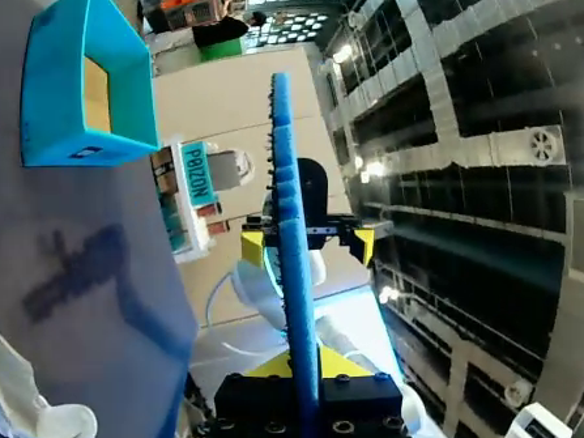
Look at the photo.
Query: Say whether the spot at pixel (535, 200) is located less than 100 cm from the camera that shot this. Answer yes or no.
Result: no
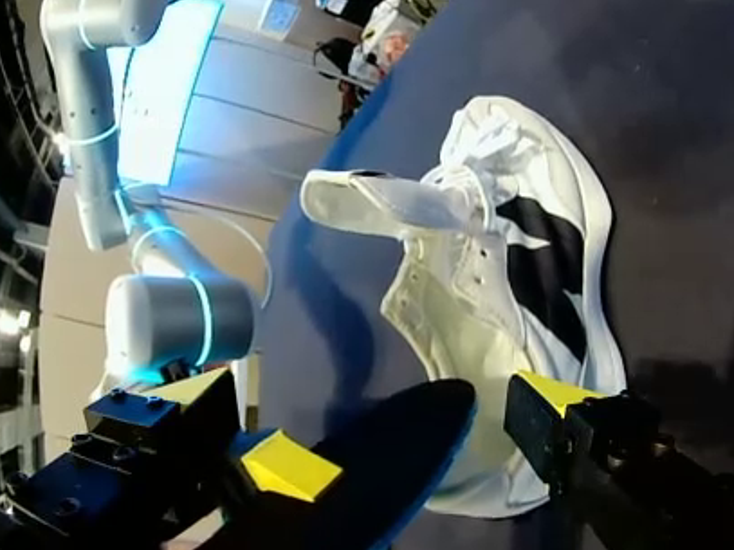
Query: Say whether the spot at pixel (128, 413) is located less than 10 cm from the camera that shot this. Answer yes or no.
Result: yes
